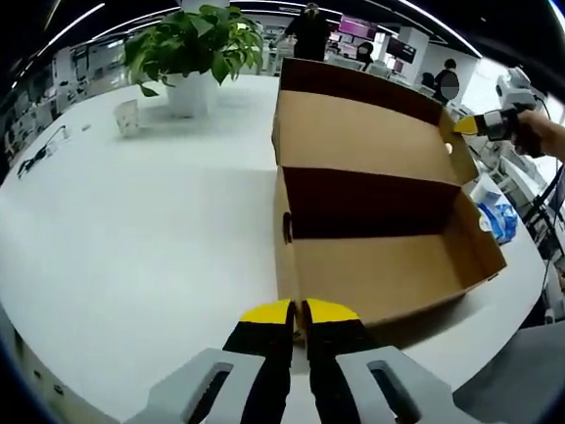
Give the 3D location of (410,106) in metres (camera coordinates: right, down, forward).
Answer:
(0.208, -0.176, 0.260)

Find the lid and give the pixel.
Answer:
[356,132]

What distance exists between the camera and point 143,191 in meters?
0.278

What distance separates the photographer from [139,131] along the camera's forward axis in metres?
0.406

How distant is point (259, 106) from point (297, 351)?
589 millimetres

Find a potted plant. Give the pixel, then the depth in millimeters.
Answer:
(190, 49), 289 millimeters

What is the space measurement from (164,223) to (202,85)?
1.149 feet

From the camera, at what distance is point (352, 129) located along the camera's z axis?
233 mm

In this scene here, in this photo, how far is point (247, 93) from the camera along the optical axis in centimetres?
63.1

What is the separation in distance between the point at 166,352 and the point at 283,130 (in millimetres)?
266

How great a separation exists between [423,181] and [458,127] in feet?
0.505

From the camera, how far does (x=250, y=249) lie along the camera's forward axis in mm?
239

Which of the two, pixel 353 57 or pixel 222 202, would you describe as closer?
pixel 222 202

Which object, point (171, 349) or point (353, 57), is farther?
point (353, 57)

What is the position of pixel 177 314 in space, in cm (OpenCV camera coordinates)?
(-11.0, 10.5, 17.4)

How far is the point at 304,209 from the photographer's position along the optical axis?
213mm

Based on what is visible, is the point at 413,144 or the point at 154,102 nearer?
the point at 413,144

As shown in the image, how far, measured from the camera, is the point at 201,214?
0.263 meters

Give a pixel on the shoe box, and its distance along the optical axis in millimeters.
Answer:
(391, 259), 211 millimeters

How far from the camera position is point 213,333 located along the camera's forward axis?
0.169 meters

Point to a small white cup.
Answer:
(127, 117)
